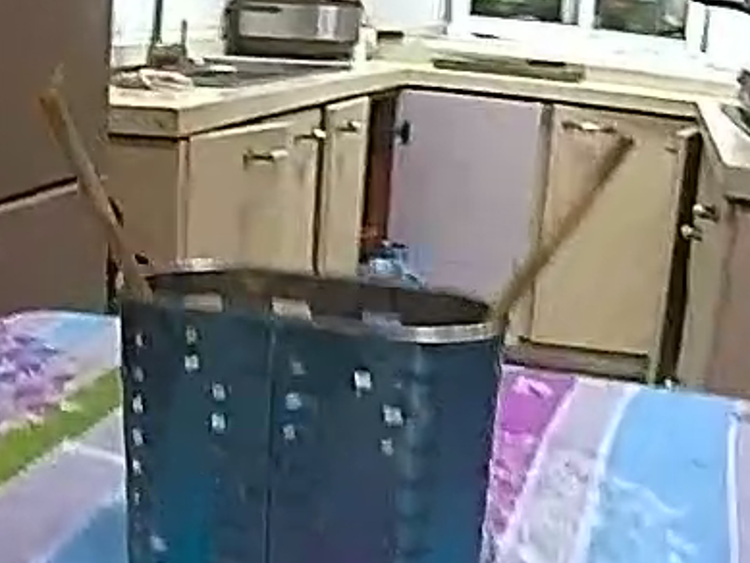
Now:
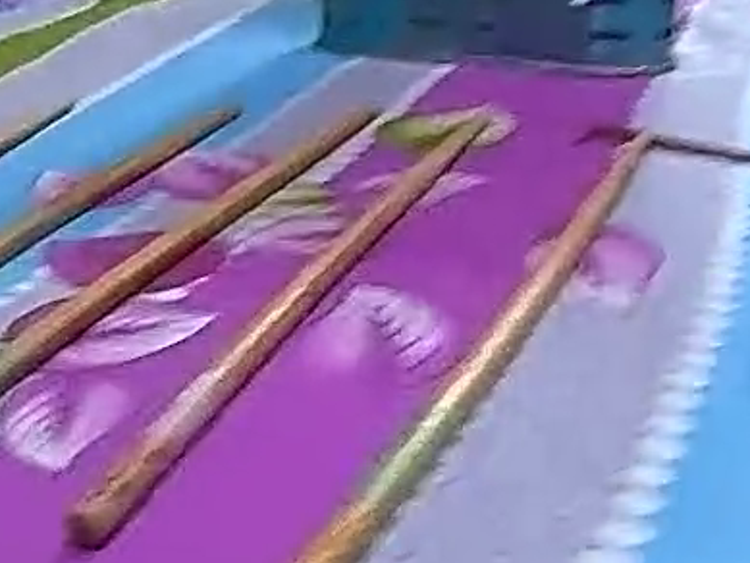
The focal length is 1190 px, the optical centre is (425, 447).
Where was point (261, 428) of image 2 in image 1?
out of view
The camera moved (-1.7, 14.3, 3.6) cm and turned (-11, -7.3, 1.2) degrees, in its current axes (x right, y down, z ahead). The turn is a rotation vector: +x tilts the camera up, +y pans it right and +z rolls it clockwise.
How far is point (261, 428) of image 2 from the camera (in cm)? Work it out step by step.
Same point in image 1: out of view, so can't triangulate
Depth ~ 21.6 cm
